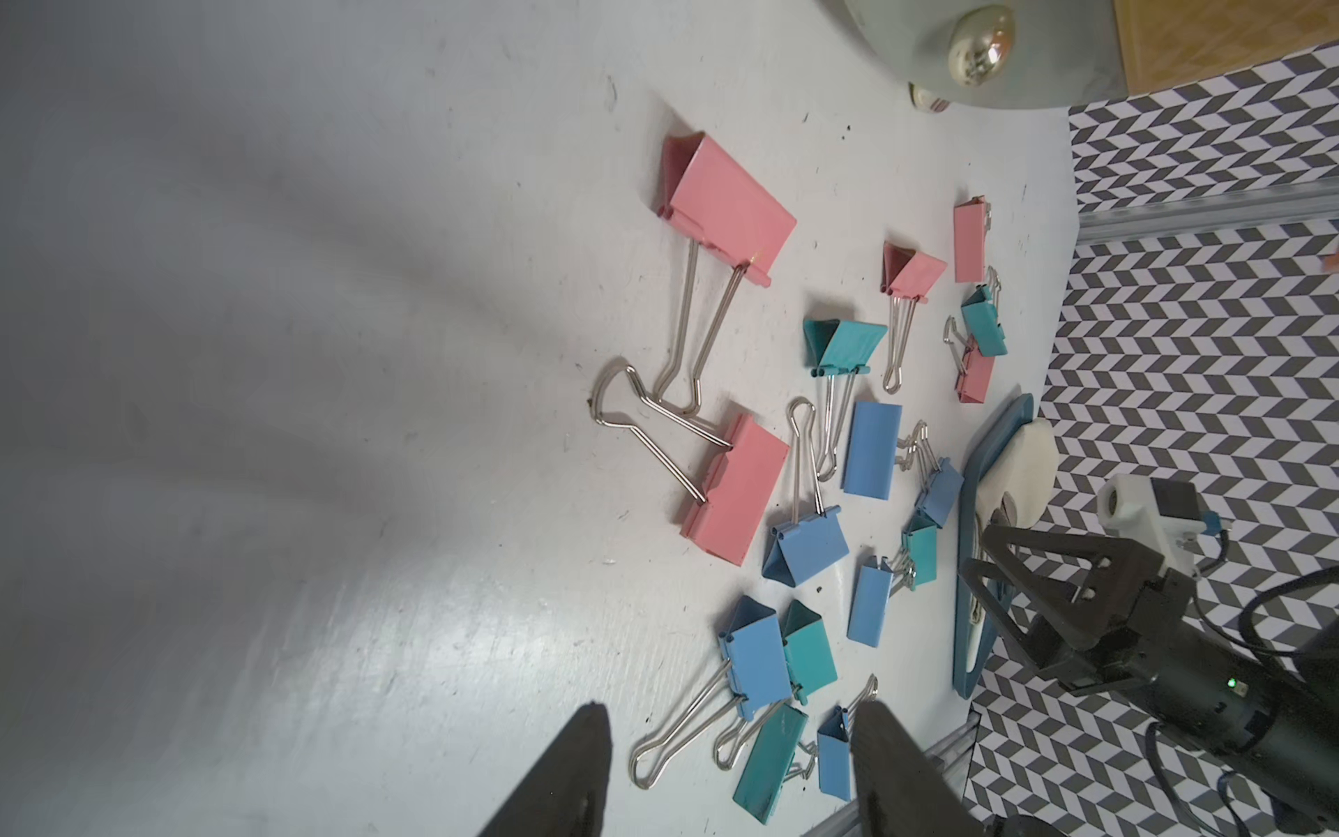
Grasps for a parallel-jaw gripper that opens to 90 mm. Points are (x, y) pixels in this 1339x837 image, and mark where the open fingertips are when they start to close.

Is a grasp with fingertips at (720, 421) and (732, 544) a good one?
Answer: No

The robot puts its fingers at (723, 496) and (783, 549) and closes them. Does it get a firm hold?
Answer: No

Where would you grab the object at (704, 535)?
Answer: [[691, 579], [754, 393]]

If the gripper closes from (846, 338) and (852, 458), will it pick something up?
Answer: No

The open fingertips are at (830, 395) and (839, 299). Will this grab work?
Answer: Yes

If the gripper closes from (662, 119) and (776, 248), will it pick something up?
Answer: Yes

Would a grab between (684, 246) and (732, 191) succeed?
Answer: No

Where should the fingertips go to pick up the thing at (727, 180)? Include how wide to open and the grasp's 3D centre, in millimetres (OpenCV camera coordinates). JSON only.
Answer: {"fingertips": [[690, 94], [713, 312]], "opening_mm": 65, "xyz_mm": [0, -76, 164]}

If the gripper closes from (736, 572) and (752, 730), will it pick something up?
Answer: Yes

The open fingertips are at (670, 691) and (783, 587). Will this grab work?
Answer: No

